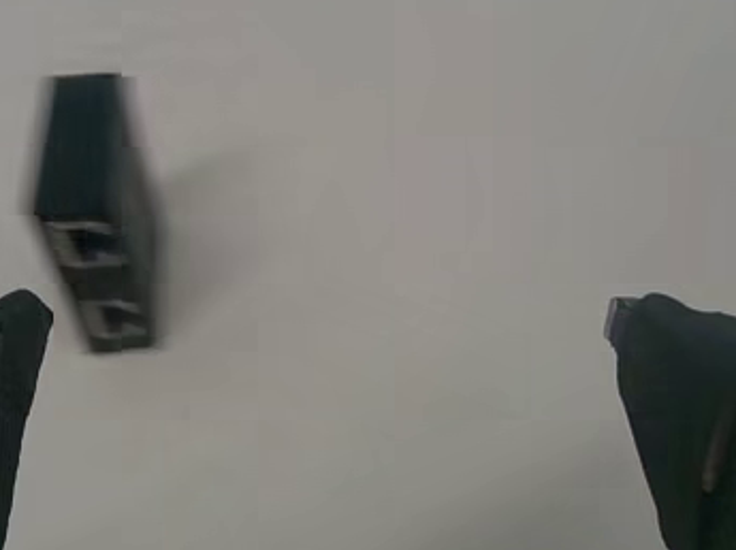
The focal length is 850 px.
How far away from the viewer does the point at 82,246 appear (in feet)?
0.593

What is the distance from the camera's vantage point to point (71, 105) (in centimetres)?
19.6

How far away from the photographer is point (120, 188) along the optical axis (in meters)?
0.183

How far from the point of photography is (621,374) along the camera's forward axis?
0.102 m

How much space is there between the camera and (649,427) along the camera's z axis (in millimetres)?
95

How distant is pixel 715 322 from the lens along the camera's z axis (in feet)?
0.291

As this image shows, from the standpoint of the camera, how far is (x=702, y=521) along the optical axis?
8.4 centimetres

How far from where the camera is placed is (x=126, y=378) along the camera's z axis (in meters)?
0.196
